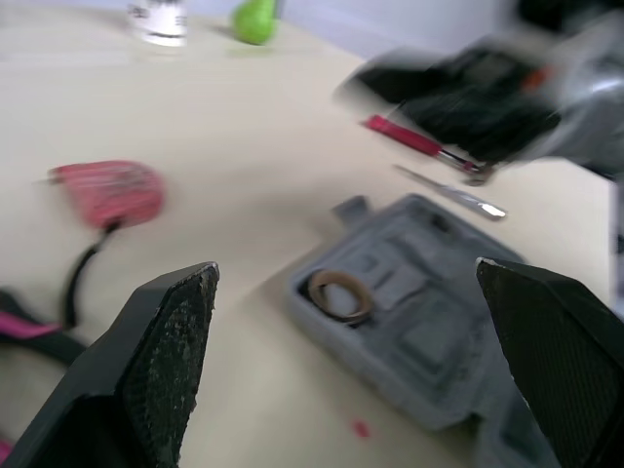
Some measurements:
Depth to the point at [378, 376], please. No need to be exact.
20 centimetres from the camera.

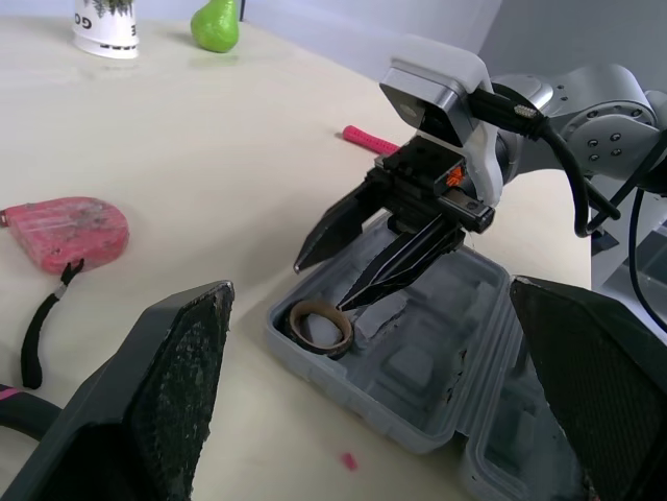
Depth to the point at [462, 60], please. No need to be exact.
17 centimetres from the camera.

